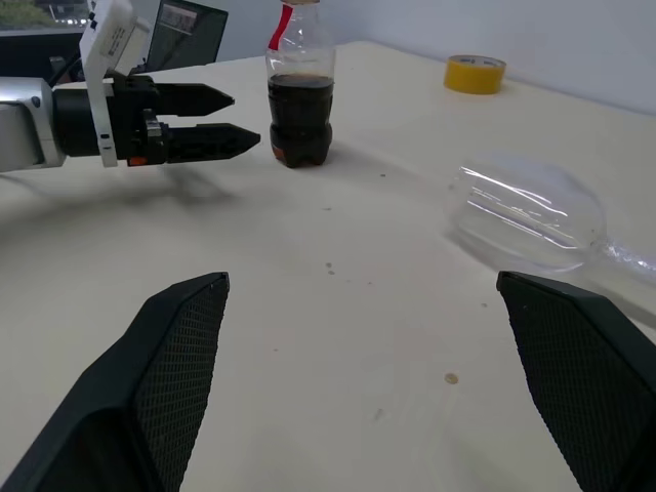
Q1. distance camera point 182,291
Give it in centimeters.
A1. About 8.2 cm from the camera.

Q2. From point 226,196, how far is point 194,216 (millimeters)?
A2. I'd say 37 mm.

